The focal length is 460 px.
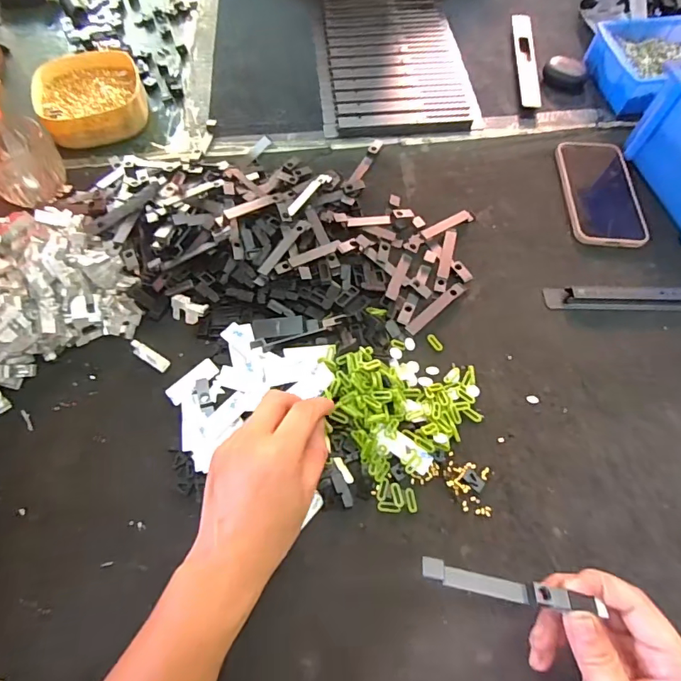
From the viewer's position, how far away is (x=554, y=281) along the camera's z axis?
1.697 ft

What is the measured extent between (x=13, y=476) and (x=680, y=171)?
2.486ft

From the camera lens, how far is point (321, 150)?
0.591m

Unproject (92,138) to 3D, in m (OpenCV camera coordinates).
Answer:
(-0.333, -0.272, 0.576)

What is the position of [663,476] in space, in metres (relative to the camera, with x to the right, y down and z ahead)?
(0.274, 0.115, 0.427)

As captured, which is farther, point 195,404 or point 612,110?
point 612,110

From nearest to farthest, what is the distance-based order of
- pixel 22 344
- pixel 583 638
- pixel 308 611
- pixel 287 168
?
pixel 583 638 → pixel 308 611 → pixel 22 344 → pixel 287 168

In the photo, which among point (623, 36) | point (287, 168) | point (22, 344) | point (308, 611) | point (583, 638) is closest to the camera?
point (583, 638)

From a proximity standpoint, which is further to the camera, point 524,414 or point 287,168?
point 287,168

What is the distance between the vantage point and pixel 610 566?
393 mm

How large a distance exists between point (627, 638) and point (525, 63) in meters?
0.689

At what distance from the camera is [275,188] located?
548 mm

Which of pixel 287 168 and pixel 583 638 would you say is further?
pixel 287 168

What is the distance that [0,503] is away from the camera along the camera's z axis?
384 mm

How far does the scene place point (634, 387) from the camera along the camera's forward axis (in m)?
0.466

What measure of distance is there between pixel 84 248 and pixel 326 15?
1.769 feet

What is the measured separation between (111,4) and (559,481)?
3.040 ft

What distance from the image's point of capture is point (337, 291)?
0.481m

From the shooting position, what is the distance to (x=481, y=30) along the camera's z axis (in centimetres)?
70.1

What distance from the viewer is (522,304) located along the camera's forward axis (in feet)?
1.658

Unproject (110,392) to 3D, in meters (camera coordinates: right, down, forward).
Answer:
(-0.226, 0.049, 0.439)

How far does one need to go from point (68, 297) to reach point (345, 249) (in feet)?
0.942

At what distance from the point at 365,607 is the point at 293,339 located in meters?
0.235
